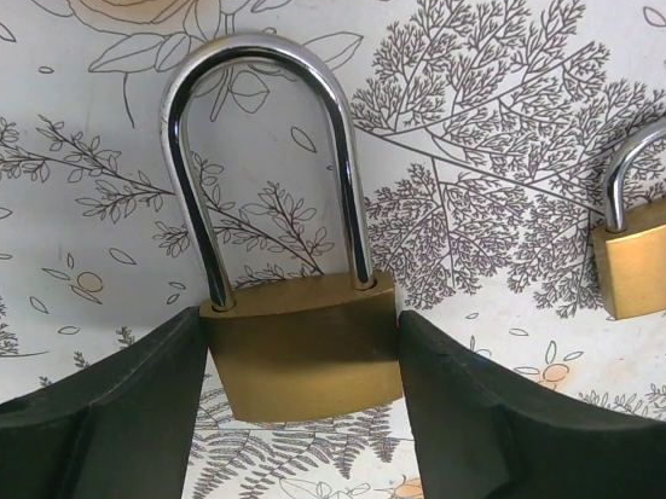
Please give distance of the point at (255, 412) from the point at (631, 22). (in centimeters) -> Somewhere around 14.4 cm.
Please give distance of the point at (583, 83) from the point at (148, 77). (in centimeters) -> Somewhere around 10.7 cm.
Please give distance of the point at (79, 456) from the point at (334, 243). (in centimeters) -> Somewhere around 9.2 cm.
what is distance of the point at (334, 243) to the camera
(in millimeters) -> I'd say 139 mm.
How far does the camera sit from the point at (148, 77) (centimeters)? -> Maybe 11.0 cm.
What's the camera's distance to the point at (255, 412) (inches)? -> Roughly 5.7 in.
